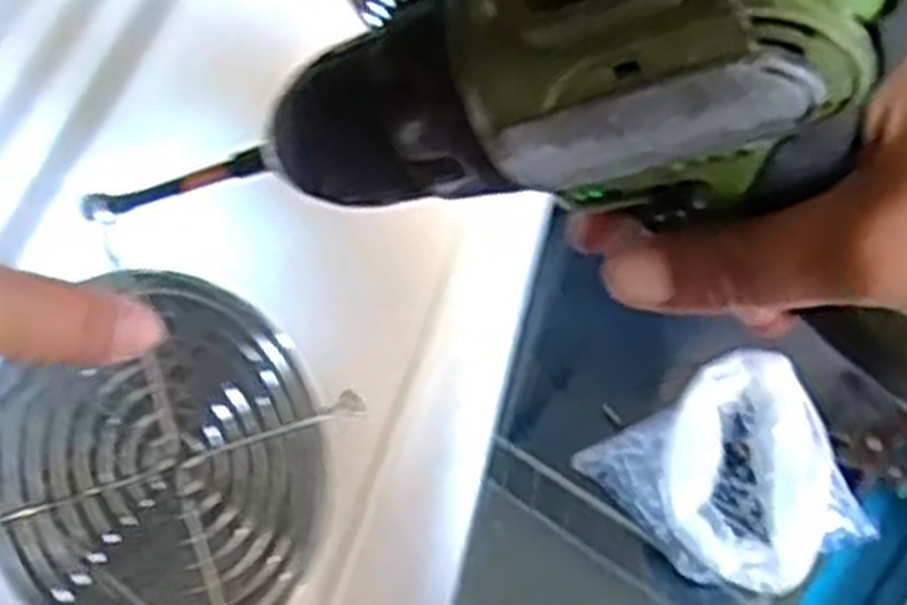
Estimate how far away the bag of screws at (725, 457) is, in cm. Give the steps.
Opposite edges: (590, 481), (787, 357)
Physical span: about 13.2 cm
Span in the image = sqrt((787 - 590)^2 + (481 - 357)^2) = 233 px
Focal length: about 1170 px
Distance = focal length * physical span / span in the image = 1170 * 13.2 / 233 = 66.3 cm
